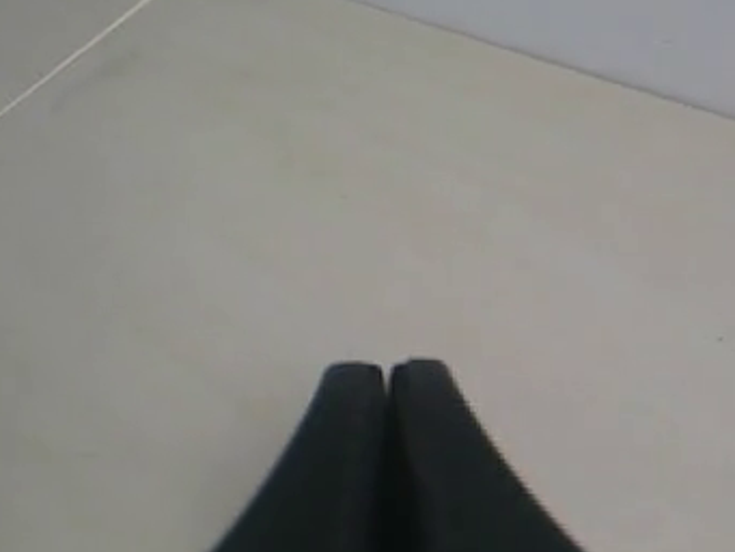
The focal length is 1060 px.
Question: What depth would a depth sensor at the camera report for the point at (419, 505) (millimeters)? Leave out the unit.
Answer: 91

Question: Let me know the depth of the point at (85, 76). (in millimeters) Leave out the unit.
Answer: 852

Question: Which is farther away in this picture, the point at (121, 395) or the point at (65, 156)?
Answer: point at (65, 156)

